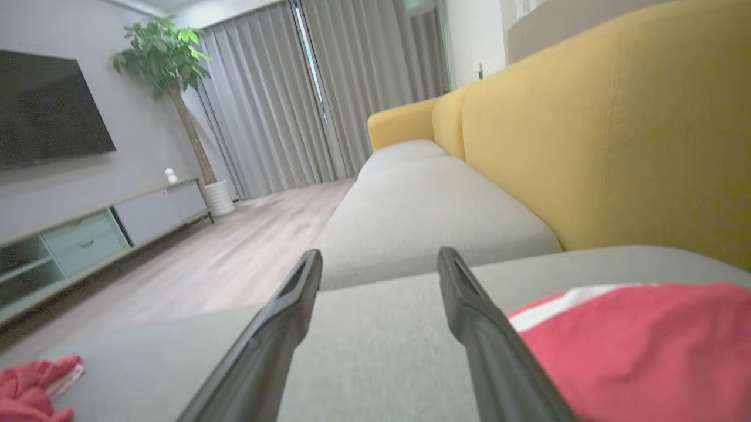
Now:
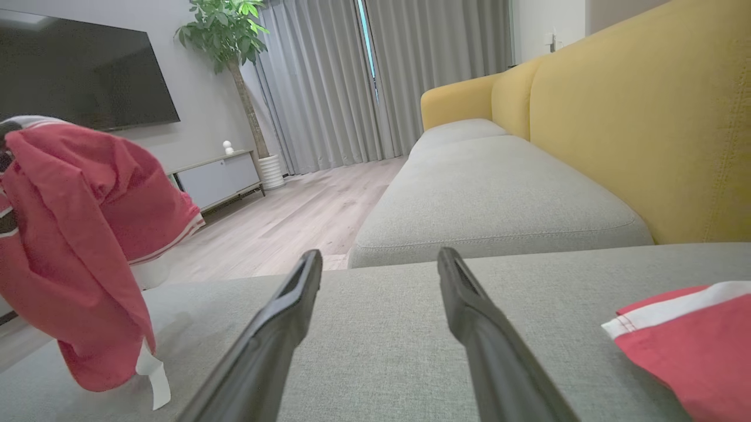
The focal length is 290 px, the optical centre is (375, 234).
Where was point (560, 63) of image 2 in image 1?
[483, 91]
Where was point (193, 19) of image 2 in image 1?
[129, 45]
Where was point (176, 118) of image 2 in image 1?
[111, 147]
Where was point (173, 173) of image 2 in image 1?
[110, 206]
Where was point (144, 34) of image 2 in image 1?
[74, 61]
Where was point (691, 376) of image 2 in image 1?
[546, 371]
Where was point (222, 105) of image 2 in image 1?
[162, 132]
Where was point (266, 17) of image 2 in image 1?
[208, 44]
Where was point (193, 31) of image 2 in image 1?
[129, 58]
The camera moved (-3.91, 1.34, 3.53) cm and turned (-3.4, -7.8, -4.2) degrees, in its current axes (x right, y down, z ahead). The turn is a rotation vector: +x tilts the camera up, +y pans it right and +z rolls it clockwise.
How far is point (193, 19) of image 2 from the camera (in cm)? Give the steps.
Match in image 1: (129, 45)
Lens distortion: too large to triangulate
Depth ≈ 273.9 cm
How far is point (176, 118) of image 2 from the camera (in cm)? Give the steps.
Match in image 1: (111, 147)
Lens distortion: too large to triangulate
Depth ≈ 240.8 cm
